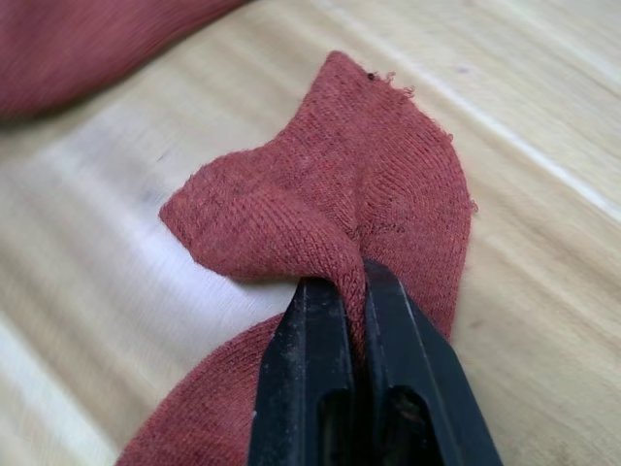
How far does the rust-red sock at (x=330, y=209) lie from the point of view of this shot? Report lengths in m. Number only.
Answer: 0.101
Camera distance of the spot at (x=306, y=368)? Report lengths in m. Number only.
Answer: 0.061
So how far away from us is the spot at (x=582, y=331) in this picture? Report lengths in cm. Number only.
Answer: 9.8
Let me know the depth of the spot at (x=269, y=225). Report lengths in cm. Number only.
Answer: 8.9
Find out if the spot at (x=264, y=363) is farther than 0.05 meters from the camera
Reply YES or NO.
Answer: YES
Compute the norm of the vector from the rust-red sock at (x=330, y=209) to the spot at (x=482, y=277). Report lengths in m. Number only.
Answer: 0.045
